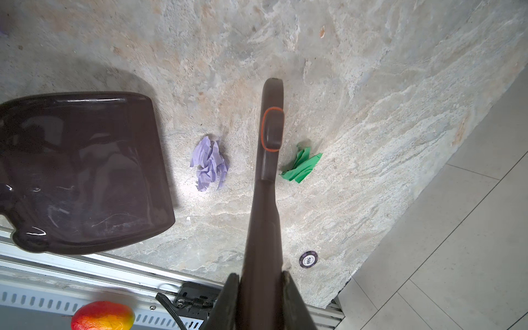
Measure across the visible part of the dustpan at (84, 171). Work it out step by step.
Physical size: about 17.7 cm
Opposite edges: (79, 92), (90, 253)
Apparent size = sqrt((90 - 79)^2 + (253 - 92)^2) = 161 px
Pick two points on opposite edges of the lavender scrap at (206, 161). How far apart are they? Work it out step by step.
Physical size: about 5.9 cm
Opposite edges: (200, 141), (214, 182)
Apparent size = sqrt((214 - 200)^2 + (182 - 141)^2) = 43 px
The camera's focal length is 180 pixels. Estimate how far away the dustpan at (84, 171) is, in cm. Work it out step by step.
Depth = focal length * physical size / apparent size = 180 * 17.7 / 161 = 19.8 cm
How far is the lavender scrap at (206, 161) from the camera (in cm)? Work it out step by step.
Depth = focal length * physical size / apparent size = 180 * 5.9 / 43 = 24.7 cm
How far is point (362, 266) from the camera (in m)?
0.481
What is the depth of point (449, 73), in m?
0.288
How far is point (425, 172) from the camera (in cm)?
35.2
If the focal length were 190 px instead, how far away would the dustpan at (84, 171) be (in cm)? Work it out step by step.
Depth = focal length * physical size / apparent size = 190 * 17.7 / 161 = 20.9 cm
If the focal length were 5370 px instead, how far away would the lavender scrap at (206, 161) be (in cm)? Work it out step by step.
Depth = focal length * physical size / apparent size = 5370 * 5.9 / 43 = 736.8 cm
